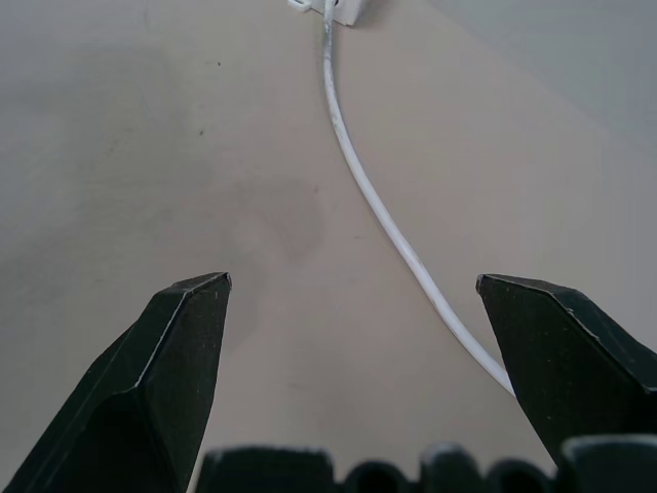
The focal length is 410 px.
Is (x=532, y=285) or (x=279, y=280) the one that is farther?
(x=279, y=280)

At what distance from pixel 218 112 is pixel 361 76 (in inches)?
4.22

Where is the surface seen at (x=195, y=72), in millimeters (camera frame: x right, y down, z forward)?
(-77, -105, 243)

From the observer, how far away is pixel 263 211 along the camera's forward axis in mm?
215

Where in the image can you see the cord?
(361, 177)

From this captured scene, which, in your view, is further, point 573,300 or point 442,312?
point 442,312

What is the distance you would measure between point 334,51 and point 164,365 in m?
0.271

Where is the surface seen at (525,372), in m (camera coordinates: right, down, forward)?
(0.042, 0.026, 0.083)

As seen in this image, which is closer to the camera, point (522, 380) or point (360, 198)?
point (522, 380)

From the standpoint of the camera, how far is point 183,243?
0.194 metres

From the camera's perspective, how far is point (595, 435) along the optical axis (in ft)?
0.213

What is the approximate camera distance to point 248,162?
0.740 ft

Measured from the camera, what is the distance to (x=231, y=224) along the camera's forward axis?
207mm

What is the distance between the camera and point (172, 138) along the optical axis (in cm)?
21.8

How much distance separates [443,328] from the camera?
214mm

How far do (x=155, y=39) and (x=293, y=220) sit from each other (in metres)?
0.144

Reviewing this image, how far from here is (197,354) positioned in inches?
3.09

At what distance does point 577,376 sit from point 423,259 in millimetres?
164
